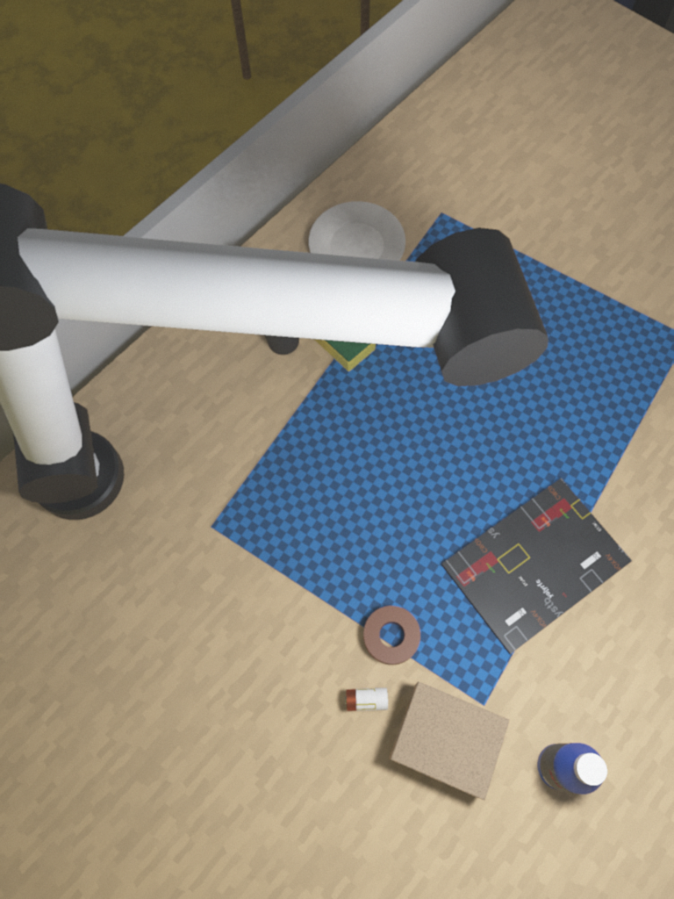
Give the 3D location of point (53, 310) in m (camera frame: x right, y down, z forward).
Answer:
(-0.229, -0.113, 0.614)

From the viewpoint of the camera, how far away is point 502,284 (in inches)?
24.31

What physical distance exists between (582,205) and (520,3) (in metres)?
0.459

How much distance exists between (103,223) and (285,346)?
1.386 m

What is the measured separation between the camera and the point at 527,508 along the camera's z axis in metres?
1.015

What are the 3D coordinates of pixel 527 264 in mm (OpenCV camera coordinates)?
(294, -285, 1169)

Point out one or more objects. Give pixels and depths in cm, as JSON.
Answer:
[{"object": "box", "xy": [449, 740], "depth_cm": 87.0}, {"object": "plate", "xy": [358, 232], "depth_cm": 119.4}]

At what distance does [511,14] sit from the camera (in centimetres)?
136.9

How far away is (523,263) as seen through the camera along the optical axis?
46.05 inches

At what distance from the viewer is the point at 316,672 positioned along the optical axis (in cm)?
95.3

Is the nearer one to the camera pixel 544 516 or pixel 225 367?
pixel 544 516

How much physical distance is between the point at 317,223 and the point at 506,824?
0.878m

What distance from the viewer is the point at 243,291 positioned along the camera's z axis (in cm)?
60.9

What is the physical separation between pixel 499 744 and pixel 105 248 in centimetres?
67.4

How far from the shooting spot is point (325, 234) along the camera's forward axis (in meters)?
1.186

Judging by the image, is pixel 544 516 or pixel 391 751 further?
pixel 544 516

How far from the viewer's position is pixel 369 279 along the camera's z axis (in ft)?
2.030

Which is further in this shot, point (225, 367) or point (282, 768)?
point (225, 367)
